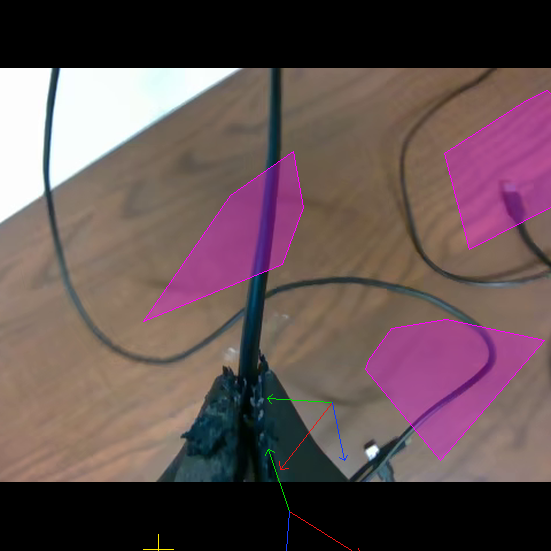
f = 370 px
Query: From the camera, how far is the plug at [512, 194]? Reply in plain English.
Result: The plug at [512, 194] sits about 0.44 m away.
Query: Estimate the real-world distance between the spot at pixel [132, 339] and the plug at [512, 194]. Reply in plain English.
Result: My estimate is 0.45 m.
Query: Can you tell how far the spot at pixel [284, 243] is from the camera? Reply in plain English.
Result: That's 0.43 m.
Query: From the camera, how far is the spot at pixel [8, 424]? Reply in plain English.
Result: 0.39 m, roughly.
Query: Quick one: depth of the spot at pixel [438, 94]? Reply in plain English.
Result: It's 0.47 m away.
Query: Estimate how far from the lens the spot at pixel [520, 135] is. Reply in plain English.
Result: Around 0.45 m.
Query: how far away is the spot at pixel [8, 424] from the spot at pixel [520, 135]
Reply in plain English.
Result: It comes to 0.67 m.
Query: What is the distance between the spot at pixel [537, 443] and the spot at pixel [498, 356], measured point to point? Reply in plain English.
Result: 0.08 m
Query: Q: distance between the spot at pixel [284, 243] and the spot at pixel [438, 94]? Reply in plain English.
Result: It's about 0.26 m.
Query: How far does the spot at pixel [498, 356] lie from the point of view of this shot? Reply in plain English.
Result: 0.40 m.
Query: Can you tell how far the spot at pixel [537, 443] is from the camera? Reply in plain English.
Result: Around 0.38 m.
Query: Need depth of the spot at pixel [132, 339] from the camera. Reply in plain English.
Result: The depth is 0.41 m.
